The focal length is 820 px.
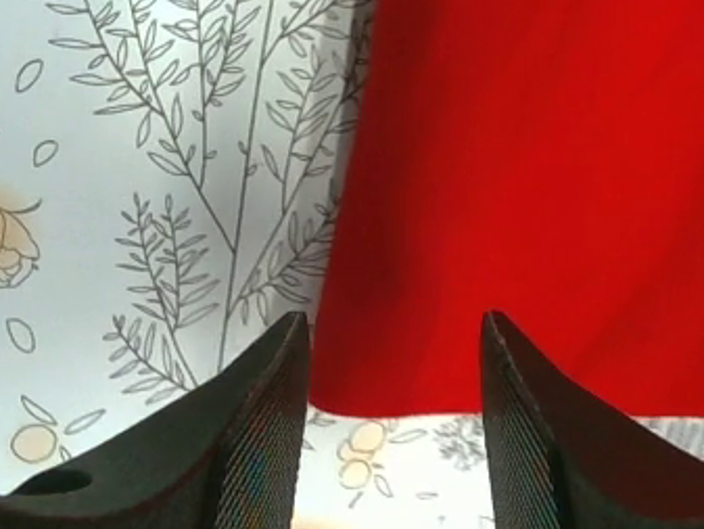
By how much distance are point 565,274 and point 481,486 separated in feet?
0.21

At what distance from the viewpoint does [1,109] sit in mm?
164

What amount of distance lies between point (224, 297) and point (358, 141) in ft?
0.15

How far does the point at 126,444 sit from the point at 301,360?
5.3cm

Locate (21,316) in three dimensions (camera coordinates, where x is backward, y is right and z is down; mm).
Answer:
(-177, -69, 11)

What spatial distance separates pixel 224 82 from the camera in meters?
0.17

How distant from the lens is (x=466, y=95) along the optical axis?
0.580 feet

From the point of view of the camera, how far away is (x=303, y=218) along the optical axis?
7.35 inches

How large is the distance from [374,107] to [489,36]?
0.096ft

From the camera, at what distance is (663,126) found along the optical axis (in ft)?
0.61

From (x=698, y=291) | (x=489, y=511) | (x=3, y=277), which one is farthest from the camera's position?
(x=489, y=511)

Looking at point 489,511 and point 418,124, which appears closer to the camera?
point 418,124

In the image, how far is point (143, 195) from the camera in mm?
176

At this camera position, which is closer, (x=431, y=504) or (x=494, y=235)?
(x=494, y=235)

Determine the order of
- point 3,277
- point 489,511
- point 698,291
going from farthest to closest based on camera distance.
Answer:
point 489,511
point 698,291
point 3,277

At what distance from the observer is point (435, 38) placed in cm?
17.3

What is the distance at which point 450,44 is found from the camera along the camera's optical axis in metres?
0.17

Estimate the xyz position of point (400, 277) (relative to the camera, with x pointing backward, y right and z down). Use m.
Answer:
(-0.190, 0.011, 0.003)

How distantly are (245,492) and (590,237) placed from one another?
126 millimetres

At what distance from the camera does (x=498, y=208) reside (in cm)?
18.7

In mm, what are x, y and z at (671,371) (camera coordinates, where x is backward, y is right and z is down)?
(-211, 83, 28)

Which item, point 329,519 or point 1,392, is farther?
point 329,519
